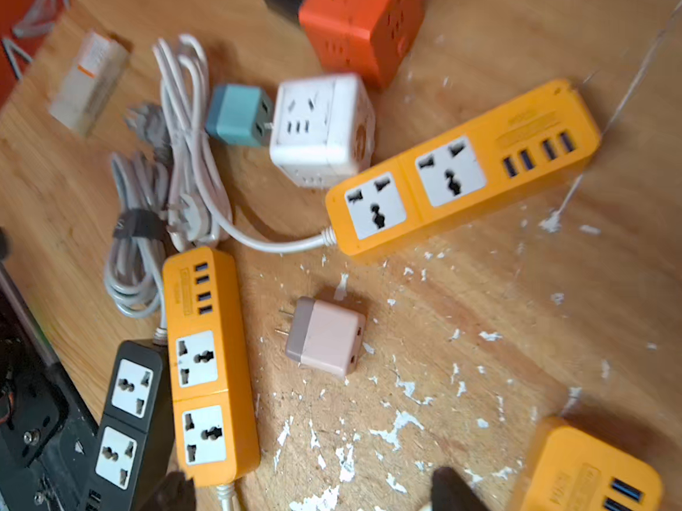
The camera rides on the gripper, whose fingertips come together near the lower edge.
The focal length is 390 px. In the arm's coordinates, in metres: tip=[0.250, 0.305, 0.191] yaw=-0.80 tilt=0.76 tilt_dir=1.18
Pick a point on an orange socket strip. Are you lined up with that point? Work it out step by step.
Orange socket strip: pixel (211, 381)
Going straight down, the gripper lands at: (408, 412)
Gap right in the picture ~ -0.132 m
Gap up in the picture ~ 0.016 m
Picture right, in the arm's axes = (cos(yaw), sin(yaw)) = (cos(-0.80), sin(-0.80)) = (0.697, -0.717)
Picture up, in the arm's axes = (-sin(yaw), cos(yaw)) = (0.717, 0.697)
Move = gap right * picture right + gap up * picture up = -0.132 * (0.697, -0.717) + 0.016 * (0.717, 0.697) = (-0.081, 0.106) m
Goal = tip + move = (0.250, 0.305) + (-0.081, 0.106) = (0.169, 0.411) m
Length of the move = sqrt((-0.081)**2 + 0.106**2) = 0.133 m
Lined up (within 0.02 m)? 0.133 >= 0.02, so no
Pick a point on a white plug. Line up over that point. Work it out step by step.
White plug: pixel (323, 134)
Going straight down, the gripper lands at: (408, 412)
Gap right in the picture ~ -0.037 m
Gap up in the picture ~ 0.161 m
Picture right, in the arm's axes = (cos(yaw), sin(yaw)) = (cos(-0.80), sin(-0.80)) = (0.697, -0.717)
Picture up, in the arm's axes = (-sin(yaw), cos(yaw)) = (0.717, 0.697)
Move = gap right * picture right + gap up * picture up = -0.037 * (0.697, -0.717) + 0.161 * (0.717, 0.697) = (0.090, 0.139) m
Goal = tip + move = (0.250, 0.305) + (0.090, 0.139) = (0.340, 0.444) m
Length of the move = sqrt(0.090**2 + 0.139**2) = 0.166 m
Lined up to begin with (within 0.02 m)? 0.166 >= 0.02, so no
